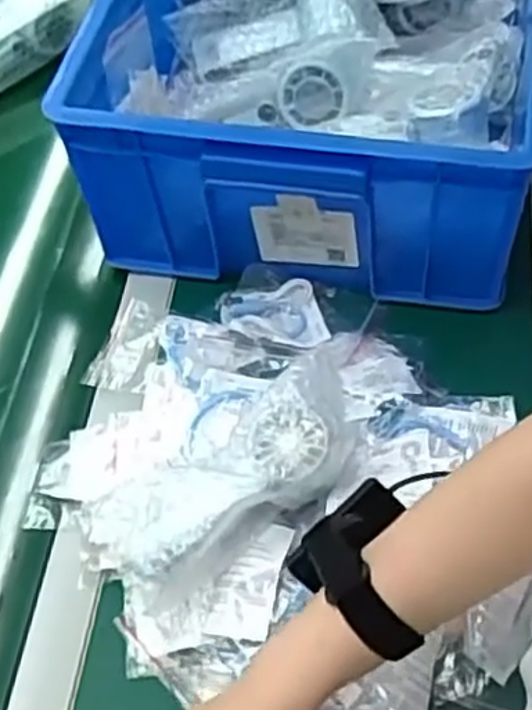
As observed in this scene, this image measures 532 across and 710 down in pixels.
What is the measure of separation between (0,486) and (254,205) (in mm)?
279

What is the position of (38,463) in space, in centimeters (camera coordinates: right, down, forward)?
(-16.7, 8.1, 63.6)

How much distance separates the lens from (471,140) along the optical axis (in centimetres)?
66.3

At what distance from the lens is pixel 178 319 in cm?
68.7

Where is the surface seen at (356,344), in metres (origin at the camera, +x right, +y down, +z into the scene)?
(0.071, -0.007, 0.663)

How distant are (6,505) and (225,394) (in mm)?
174

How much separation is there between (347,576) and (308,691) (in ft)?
0.196

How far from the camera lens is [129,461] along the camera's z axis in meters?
0.605

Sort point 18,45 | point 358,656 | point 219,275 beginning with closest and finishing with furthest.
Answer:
1. point 358,656
2. point 219,275
3. point 18,45

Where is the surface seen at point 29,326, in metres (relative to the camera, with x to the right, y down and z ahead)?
(-0.190, -0.021, 0.707)

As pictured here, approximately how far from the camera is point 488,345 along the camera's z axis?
653 mm

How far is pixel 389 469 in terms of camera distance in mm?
578

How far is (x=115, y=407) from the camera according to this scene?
645 millimetres

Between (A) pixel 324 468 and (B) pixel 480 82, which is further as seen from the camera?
(B) pixel 480 82

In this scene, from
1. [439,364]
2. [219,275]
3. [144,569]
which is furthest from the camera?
[219,275]

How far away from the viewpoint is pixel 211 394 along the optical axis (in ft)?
2.045

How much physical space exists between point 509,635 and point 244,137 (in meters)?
0.363

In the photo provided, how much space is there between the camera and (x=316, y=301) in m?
0.696

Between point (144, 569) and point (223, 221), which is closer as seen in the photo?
point (144, 569)

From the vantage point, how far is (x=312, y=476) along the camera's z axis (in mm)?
541

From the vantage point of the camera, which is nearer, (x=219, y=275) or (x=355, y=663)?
(x=355, y=663)

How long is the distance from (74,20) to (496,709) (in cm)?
74.4

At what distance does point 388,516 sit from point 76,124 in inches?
13.64
